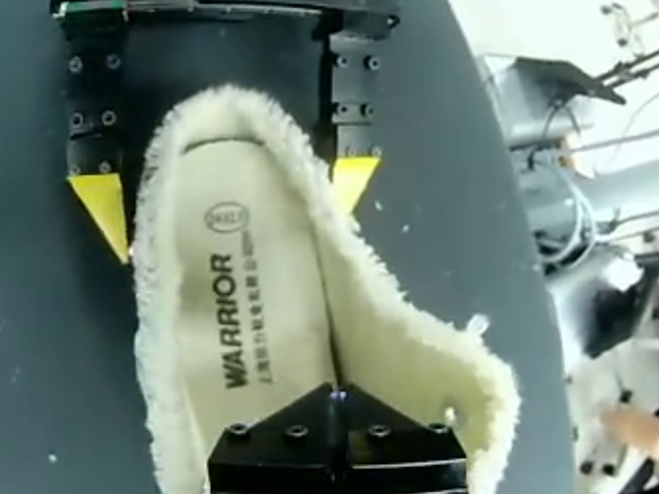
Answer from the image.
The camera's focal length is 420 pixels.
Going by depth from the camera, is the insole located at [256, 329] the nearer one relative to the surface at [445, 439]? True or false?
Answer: False
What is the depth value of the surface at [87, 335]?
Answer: 151mm
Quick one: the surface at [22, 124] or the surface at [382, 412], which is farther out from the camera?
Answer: The surface at [22, 124]
